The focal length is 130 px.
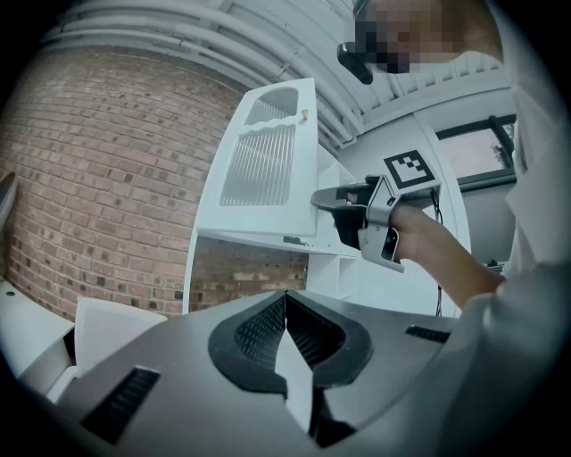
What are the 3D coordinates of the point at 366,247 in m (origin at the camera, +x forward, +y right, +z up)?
(0.160, 0.108, -0.029)

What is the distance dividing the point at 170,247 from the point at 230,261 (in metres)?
0.295

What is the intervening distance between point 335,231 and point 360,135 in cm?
151.8

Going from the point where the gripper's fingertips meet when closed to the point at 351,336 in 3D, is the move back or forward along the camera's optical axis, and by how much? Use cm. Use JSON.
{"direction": "back", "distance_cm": 6.6}

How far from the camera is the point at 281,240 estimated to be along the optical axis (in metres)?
0.481

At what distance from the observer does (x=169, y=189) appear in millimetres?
503

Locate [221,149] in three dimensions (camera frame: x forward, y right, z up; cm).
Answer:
(37.9, -20.2, 24.7)

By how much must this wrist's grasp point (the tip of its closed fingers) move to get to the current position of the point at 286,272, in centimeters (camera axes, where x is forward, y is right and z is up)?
(77.0, 1.0, -26.6)

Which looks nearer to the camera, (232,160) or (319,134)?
(232,160)

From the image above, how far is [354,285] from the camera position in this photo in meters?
0.853

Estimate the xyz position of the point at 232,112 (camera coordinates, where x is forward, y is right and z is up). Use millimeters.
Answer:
(737, -359, 783)

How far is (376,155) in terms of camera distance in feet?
3.975

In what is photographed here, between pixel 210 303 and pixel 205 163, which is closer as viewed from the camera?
pixel 210 303

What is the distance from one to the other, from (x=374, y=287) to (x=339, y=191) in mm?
1235

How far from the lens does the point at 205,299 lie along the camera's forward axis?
0.552 metres

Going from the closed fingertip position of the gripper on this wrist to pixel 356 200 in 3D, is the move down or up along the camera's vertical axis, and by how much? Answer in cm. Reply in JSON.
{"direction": "up", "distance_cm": 9.1}

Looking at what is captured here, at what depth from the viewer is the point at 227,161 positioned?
36.7cm

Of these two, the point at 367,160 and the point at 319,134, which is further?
the point at 319,134

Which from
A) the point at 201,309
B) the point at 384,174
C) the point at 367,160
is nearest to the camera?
the point at 384,174

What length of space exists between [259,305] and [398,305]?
1.339 m

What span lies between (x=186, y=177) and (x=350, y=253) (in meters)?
1.050

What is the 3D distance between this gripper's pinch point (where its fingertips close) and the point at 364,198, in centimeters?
15.4

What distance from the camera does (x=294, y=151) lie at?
0.291 meters

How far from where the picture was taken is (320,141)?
55.75 inches

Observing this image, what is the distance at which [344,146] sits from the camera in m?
1.411

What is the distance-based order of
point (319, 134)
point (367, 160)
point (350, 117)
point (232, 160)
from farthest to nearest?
point (319, 134) > point (367, 160) > point (350, 117) > point (232, 160)

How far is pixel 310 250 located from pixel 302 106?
22.15 inches
